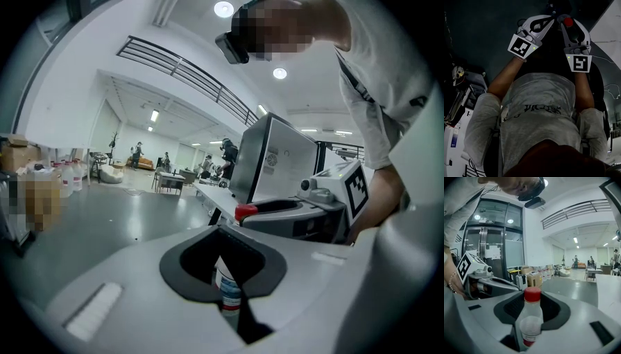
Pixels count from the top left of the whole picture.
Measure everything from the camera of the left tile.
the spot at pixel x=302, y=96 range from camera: 12.2 feet
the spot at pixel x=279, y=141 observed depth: 2.2 feet
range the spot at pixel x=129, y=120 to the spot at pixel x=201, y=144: 15.2 feet
